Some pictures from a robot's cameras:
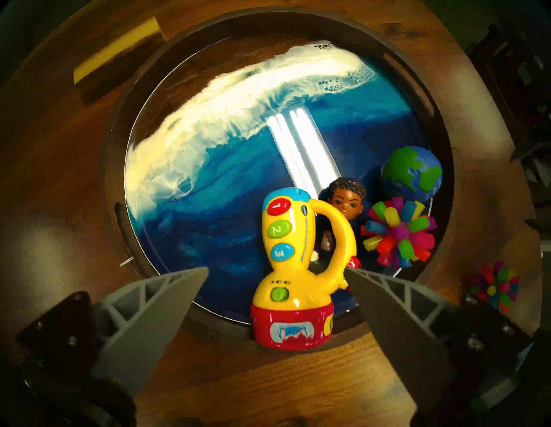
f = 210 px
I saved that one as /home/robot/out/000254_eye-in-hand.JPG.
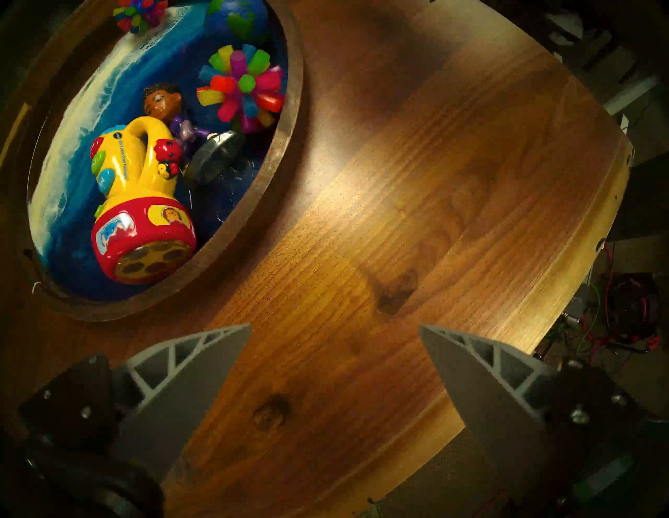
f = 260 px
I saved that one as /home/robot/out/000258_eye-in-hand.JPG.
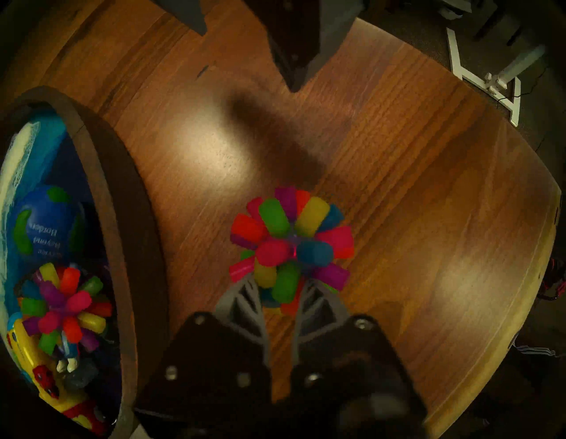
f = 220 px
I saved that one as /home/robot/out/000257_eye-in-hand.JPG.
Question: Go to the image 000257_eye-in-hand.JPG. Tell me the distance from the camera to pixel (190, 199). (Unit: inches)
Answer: Seen from the camera, pixel (190, 199) lies at a depth of 6.8 inches.

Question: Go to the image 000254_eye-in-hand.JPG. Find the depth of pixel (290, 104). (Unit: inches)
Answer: The depth of pixel (290, 104) is 10.1 inches.

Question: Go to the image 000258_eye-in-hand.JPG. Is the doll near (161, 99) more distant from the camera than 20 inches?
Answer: no

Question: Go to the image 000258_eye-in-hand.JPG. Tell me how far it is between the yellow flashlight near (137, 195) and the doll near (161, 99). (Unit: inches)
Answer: The estimated distance from the doll near (161, 99) to the yellow flashlight near (137, 195) is 3.9 inches.

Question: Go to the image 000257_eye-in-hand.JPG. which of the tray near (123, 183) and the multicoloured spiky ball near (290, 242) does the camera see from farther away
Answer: Of the tray near (123, 183) and the multicoloured spiky ball near (290, 242), the one with the larger depth is the tray.

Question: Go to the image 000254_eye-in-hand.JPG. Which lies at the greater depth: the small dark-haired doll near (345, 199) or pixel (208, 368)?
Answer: For the small dark-haired doll near (345, 199) versus pixel (208, 368), the deeper object is pixel (208, 368).

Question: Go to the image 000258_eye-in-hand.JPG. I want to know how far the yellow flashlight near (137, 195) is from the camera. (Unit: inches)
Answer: The camera sees the yellow flashlight near (137, 195) at a depth of 6.5 inches.

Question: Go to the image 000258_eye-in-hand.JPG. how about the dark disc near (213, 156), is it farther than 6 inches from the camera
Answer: yes

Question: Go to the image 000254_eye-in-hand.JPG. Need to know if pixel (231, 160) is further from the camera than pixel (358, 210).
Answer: yes

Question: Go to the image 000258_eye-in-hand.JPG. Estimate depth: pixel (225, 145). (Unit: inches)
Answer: From the lens, pixel (225, 145) is about 7.7 inches away.

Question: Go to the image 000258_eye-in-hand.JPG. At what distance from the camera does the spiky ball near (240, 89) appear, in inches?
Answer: By my estimate, the spiky ball near (240, 89) is 7.4 inches from the camera.

